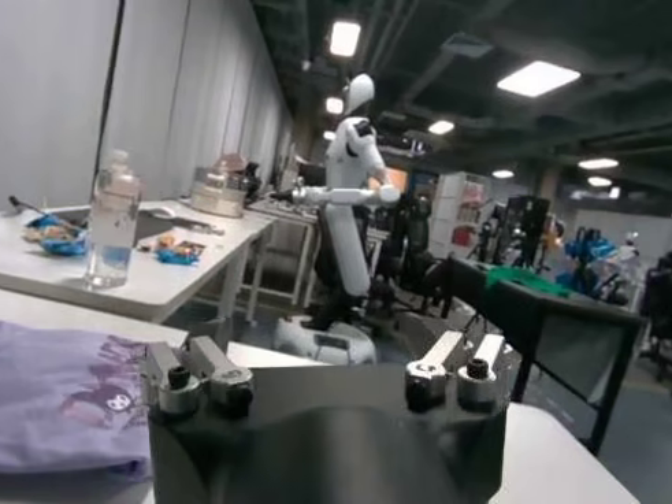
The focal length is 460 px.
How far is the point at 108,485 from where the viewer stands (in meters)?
0.325

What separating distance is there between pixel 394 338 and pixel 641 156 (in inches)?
214.98

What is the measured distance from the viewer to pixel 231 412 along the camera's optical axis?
0.489 feet

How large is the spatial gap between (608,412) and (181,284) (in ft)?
7.358

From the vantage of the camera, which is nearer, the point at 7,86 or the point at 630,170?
the point at 7,86

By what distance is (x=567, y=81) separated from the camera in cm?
585.4

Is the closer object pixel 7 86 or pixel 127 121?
pixel 7 86

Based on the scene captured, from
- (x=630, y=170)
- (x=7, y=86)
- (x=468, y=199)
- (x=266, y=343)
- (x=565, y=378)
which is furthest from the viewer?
(x=630, y=170)

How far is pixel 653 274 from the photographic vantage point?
13.970ft

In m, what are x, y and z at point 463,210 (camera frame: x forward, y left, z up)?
(5.169, -1.439, 0.470)

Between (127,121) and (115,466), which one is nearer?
(115,466)

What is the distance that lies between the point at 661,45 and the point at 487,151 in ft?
8.203

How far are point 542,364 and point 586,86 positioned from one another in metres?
4.970

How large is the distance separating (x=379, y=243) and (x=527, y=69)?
3.677m

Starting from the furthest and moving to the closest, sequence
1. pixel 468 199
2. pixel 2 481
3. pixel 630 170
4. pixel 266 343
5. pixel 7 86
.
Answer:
1. pixel 630 170
2. pixel 468 199
3. pixel 266 343
4. pixel 7 86
5. pixel 2 481

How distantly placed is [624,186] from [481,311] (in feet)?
18.262

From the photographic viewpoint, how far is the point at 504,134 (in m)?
6.892

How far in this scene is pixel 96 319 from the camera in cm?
60.7

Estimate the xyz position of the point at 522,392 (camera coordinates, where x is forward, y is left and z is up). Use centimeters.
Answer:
(213.9, -87.8, -66.2)

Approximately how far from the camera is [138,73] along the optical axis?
10.717 ft

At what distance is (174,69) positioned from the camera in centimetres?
389.1

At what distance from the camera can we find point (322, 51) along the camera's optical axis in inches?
273.10

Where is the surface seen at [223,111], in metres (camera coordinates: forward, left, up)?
(5.639, 1.400, 1.743)
